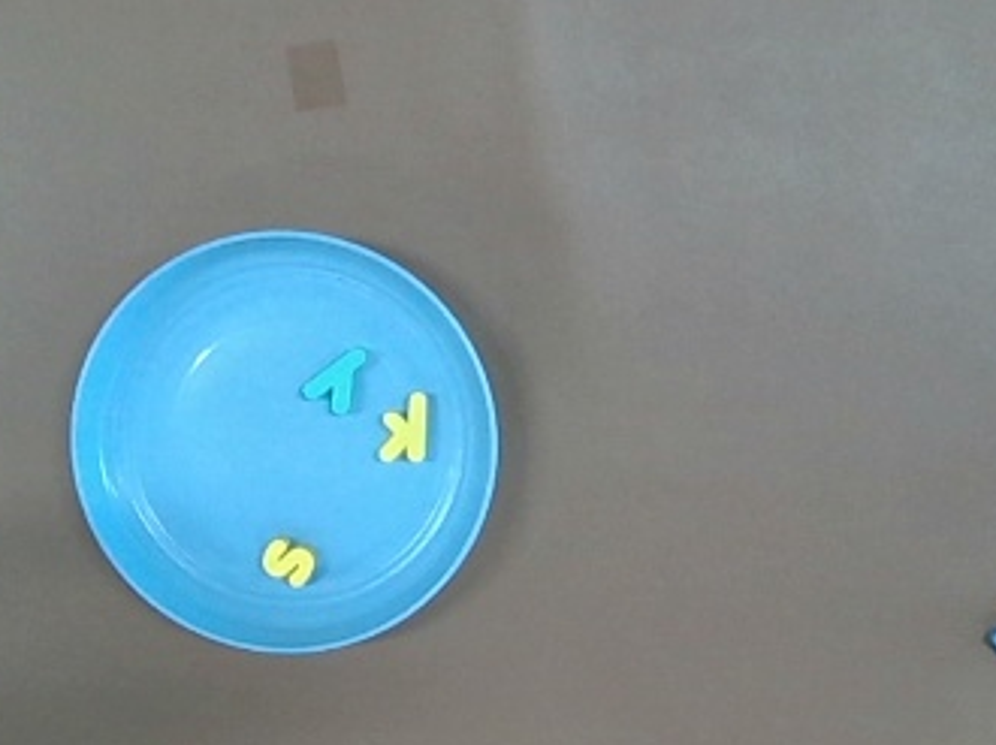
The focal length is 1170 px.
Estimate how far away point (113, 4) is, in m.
0.539
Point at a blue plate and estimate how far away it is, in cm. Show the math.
Position in the image: (249, 387)
Edges: (73, 441), (496, 441)
Apparent size = 496 - 73 = 423 px
Actual size ≈ 19.7 cm
Depth = focal length * actual size / apparent size = 1170 * 19.7 / 423 = 54.5 cm
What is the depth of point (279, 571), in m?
0.565
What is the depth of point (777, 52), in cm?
54.6
